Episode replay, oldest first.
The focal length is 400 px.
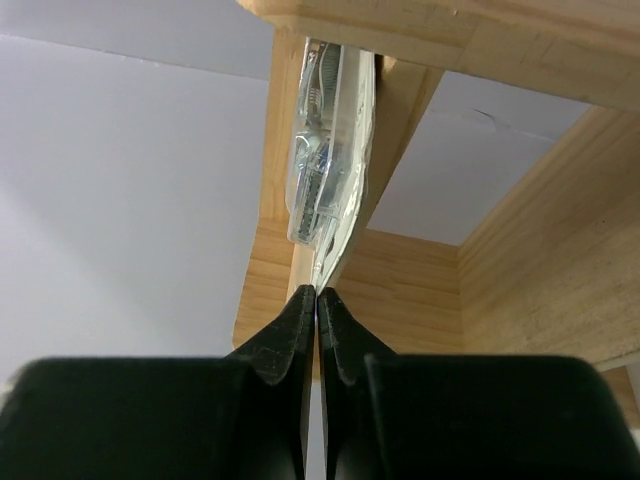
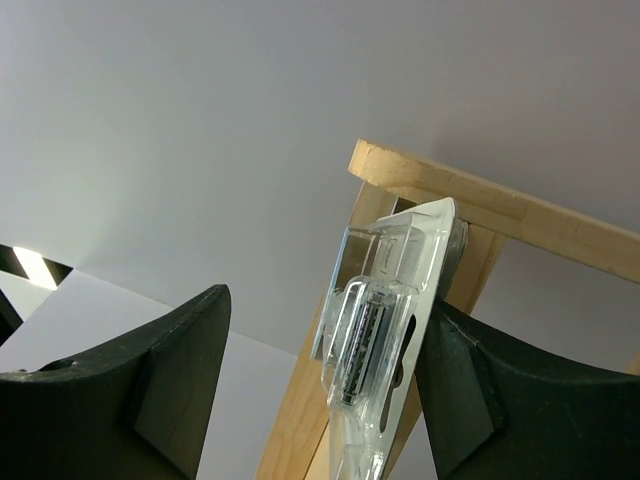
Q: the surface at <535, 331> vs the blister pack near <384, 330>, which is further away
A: The surface at <535, 331>.
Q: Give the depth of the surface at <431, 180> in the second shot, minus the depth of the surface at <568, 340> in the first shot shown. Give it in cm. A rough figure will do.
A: -16 cm.
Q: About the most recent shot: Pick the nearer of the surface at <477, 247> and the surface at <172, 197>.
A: The surface at <477, 247>.
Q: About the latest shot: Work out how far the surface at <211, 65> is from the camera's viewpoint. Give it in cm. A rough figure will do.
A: ~36 cm.
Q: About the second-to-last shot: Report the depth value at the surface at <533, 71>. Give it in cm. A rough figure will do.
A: ~9 cm.
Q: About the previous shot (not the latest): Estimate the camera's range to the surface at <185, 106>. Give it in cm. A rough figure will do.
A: ~62 cm.
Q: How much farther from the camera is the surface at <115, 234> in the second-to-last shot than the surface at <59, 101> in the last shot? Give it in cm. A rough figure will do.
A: 15 cm.
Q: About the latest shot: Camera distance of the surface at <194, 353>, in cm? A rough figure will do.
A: ~11 cm.
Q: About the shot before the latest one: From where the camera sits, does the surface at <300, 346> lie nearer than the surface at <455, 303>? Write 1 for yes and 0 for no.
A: 1
